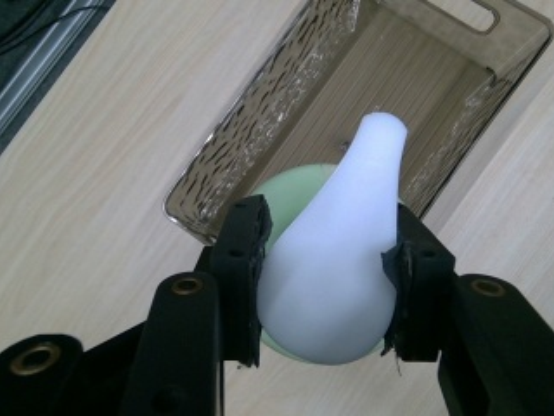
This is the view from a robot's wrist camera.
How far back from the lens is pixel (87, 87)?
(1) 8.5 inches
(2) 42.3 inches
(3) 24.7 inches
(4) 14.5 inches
(4) 14.5 inches
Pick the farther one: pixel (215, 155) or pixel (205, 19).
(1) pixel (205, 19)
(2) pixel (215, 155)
(1) pixel (205, 19)
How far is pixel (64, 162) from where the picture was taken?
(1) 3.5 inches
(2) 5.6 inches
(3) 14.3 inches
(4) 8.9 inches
(3) 14.3 inches
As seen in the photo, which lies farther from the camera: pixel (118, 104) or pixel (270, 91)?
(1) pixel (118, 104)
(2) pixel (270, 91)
(1) pixel (118, 104)
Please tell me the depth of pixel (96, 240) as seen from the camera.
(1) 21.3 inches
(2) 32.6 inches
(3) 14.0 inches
(3) 14.0 inches
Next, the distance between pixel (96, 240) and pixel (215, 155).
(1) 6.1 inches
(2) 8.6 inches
(1) 6.1 inches
